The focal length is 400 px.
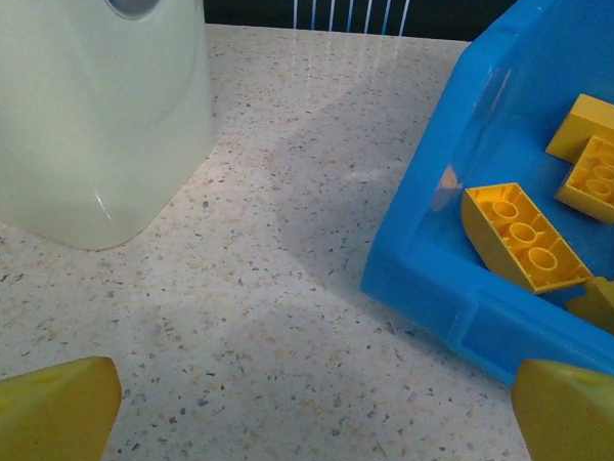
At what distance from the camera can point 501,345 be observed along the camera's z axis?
13.7 cm

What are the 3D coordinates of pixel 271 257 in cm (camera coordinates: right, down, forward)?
(-1.8, 1.4, 20.5)

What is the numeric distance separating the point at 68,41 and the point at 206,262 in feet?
0.35

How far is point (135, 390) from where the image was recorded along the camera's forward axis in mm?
157

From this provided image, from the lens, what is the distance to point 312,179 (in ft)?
0.81

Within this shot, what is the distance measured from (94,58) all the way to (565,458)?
0.18 metres

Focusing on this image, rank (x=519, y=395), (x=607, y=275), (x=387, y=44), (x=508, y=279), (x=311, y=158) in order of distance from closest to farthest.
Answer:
(x=519, y=395), (x=508, y=279), (x=607, y=275), (x=311, y=158), (x=387, y=44)

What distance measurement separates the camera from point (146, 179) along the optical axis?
198 mm

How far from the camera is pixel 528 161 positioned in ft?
0.87

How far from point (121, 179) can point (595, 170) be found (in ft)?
0.84

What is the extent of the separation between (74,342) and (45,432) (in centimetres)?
11.3

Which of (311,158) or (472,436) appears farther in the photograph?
(311,158)

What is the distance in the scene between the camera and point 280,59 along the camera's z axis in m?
0.35

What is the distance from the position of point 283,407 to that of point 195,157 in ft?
0.50

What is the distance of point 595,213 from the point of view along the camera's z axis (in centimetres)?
21.9

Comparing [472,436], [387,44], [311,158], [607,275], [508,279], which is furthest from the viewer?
[387,44]

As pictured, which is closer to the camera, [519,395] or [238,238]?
[519,395]

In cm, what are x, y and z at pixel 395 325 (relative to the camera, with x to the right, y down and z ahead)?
(4.1, 4.4, 18.4)

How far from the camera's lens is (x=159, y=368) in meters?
0.16

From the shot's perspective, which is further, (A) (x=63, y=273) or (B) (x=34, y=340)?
(A) (x=63, y=273)

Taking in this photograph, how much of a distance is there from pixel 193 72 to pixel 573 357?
20.4cm

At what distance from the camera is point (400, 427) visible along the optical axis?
0.506 feet

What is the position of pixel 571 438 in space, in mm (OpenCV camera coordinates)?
(49, 39, 73)
